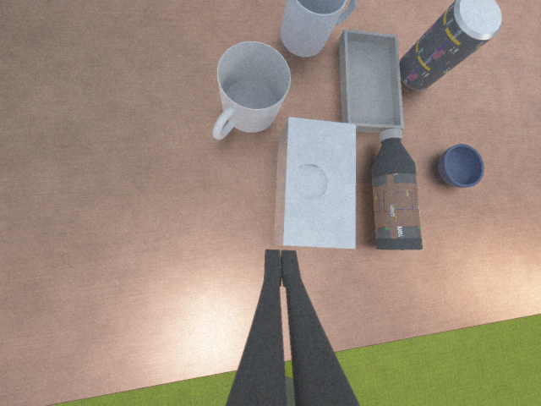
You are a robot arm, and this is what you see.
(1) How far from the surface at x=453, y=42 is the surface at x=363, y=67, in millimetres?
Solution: 123 millimeters.
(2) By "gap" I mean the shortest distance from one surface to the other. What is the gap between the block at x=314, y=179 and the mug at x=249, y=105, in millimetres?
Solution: 19 millimeters.
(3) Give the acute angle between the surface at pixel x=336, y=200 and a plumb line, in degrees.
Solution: 90°.
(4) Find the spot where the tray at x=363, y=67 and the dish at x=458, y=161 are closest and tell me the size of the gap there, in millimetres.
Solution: 77 millimeters.
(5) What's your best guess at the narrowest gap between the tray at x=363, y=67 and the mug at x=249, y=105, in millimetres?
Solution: 100 millimeters.
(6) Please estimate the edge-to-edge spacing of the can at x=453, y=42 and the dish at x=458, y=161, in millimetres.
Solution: 103 millimeters.
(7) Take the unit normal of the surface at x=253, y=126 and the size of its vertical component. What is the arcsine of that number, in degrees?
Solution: 3°.
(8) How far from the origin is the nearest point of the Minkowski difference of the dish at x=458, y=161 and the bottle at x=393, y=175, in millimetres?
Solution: 63 millimeters.
